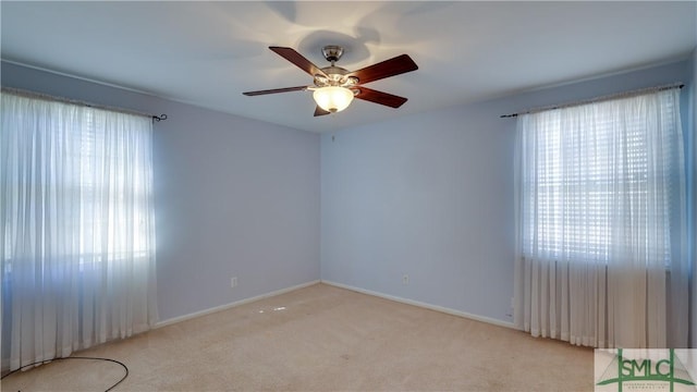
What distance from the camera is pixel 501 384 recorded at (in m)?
2.33

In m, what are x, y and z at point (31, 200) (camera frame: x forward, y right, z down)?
(2.57, -2.58, 0.04)

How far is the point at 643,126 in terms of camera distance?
104 inches

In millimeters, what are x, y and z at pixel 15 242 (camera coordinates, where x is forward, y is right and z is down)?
(2510, -2637, 367)

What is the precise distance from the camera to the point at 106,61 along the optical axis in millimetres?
2545

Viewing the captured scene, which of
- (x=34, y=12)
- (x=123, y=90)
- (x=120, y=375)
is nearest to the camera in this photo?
(x=34, y=12)

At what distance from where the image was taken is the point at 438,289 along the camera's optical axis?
3.93 m

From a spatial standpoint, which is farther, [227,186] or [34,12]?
[227,186]

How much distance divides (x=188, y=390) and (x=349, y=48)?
2727 mm

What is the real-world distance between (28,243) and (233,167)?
2.03m

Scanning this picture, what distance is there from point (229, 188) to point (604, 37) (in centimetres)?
391

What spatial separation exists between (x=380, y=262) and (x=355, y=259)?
462mm

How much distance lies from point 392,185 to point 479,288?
5.49ft

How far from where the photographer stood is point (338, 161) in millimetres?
5031

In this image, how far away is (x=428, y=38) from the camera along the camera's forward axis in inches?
85.4

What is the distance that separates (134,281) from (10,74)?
2.02 metres

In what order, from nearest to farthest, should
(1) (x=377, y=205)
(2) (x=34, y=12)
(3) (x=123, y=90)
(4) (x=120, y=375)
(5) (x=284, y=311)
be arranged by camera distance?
1. (2) (x=34, y=12)
2. (4) (x=120, y=375)
3. (3) (x=123, y=90)
4. (5) (x=284, y=311)
5. (1) (x=377, y=205)

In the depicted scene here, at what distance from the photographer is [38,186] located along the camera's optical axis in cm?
261

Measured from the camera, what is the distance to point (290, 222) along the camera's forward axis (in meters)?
4.80

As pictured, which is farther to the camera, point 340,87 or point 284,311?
point 284,311

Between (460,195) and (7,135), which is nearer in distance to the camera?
(7,135)

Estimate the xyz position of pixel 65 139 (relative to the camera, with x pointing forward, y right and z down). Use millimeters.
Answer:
(2758, -2461, -488)

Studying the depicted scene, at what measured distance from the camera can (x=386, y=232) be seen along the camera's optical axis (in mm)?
4465
